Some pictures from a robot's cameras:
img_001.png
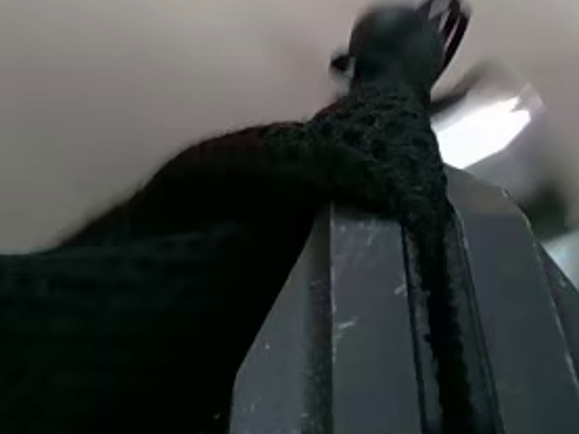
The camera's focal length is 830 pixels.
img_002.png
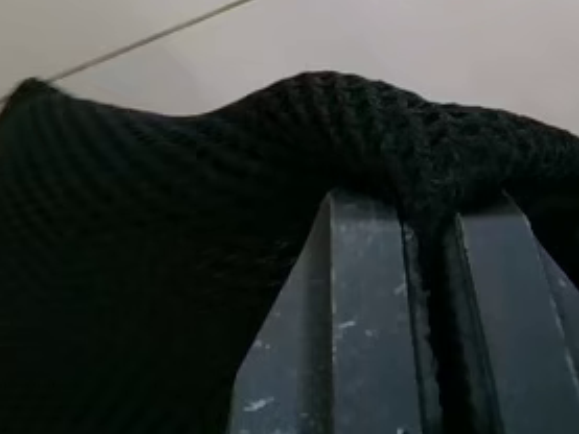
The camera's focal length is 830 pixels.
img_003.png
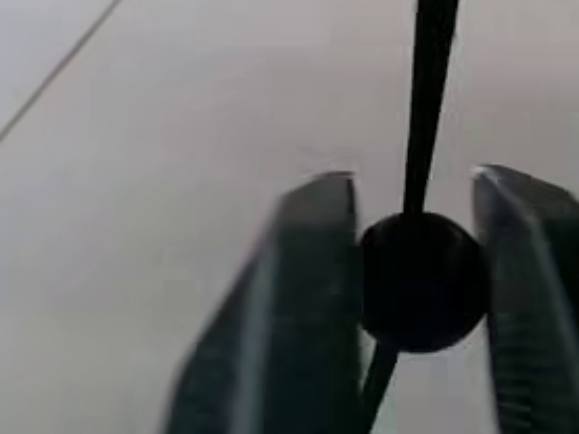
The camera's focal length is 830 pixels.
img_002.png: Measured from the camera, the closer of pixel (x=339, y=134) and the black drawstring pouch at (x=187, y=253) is pixel (x=339, y=134).
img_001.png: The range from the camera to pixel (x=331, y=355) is 6.6 centimetres.
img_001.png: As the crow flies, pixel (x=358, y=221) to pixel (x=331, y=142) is 1.0 centimetres.
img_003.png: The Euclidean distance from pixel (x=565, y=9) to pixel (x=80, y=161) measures 22.6 centimetres.
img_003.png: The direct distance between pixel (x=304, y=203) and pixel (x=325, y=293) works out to 2.0 centimetres.
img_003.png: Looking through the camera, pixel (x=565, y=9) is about 36.4 centimetres away.
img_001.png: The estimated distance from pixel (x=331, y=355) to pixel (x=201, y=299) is 2.9 centimetres.
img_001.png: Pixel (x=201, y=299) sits 9.2 centimetres from the camera.
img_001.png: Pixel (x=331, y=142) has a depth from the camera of 8.2 centimetres.
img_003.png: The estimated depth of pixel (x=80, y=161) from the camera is 28.3 centimetres.
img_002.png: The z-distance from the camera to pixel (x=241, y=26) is 29.0 centimetres.
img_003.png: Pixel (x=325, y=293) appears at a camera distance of 7.2 centimetres.
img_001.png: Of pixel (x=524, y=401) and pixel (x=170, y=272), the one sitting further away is pixel (x=170, y=272).
